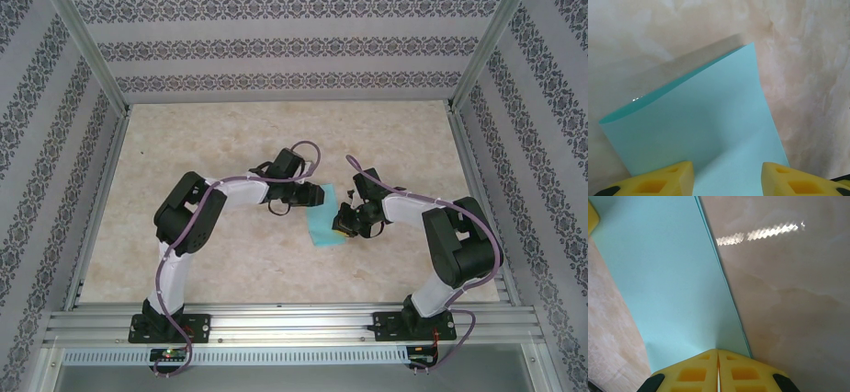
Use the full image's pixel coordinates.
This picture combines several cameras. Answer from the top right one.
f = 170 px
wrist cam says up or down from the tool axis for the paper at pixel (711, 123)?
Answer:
up
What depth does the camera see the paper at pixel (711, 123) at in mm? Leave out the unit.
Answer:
102
